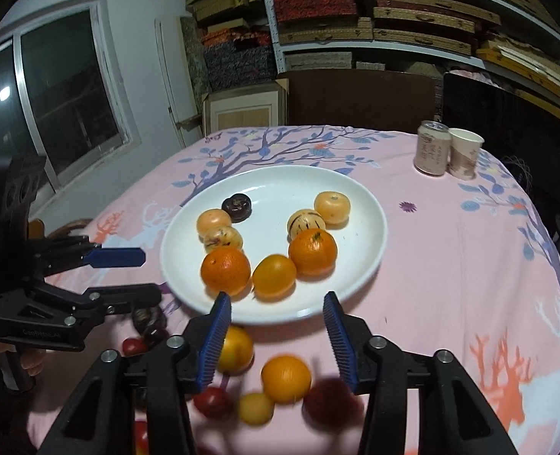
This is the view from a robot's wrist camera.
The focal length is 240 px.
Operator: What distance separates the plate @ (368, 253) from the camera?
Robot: 22.0 centimeters
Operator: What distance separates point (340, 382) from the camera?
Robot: 12.5 centimeters
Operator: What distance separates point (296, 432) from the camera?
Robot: 12.1 centimeters
